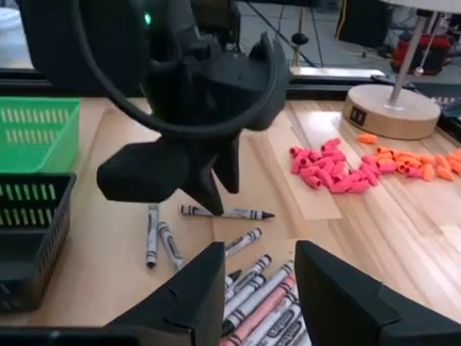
Question for the scene: gripper goes 10 centimeters ahead in its facing direction — is the green tray at column 12, row 135 still beyond it? (Y/N) Y
Robot, is the grey-white crayon at column 163, row 230 under 41 centimeters from your finger tips? (Y/N) Y
Test item: indicate whether the green tray at column 12, row 135 is located left or right of the gripper. left
